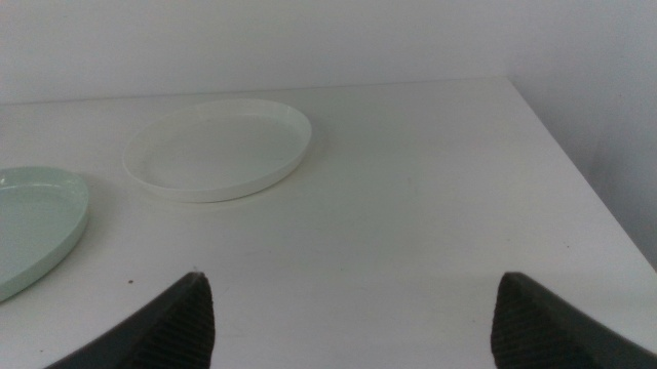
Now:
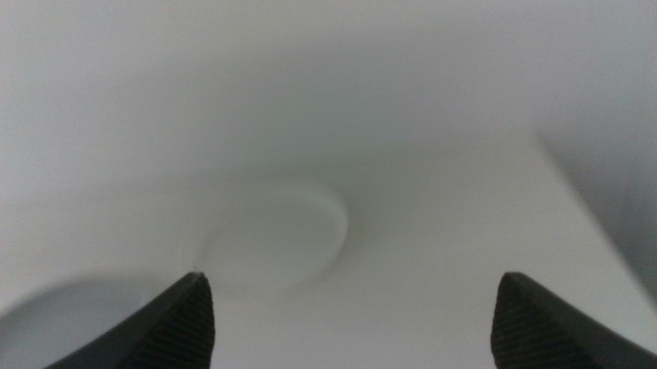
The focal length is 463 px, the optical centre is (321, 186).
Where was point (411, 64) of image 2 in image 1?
out of view
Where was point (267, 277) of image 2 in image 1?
[218, 178]
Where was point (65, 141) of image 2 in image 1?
[14, 43]
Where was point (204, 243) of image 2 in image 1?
[154, 148]
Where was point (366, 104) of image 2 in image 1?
[341, 29]
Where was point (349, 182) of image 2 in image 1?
[316, 108]
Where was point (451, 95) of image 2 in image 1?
[428, 28]
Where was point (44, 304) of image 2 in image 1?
out of view
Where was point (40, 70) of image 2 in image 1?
out of view
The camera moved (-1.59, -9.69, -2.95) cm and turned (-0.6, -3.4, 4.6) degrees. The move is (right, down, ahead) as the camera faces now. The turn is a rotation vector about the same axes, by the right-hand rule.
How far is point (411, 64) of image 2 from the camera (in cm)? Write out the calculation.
In image 1: out of view, so can't triangulate
Depth by eye ~ 57.5 cm
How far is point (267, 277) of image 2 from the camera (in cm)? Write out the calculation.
In image 1: (218, 178)
Lens distortion: small
With the camera's turn undone = (218, 178) rotated by (0.6, 3.4, -4.6) degrees = (246, 180)
Shift in y = 180 - 277 = -97 px
Pixels from centre = 180 - 186 = -6 px
Depth = (focal length * move down - pixels from centre * move ahead) / shift = (463 * (-9.69) - (-6) * (-2.95)) / (-97) = (-4486.47 - 17.7) / (-97) = -4504.17 / (-97) = 46.4 cm
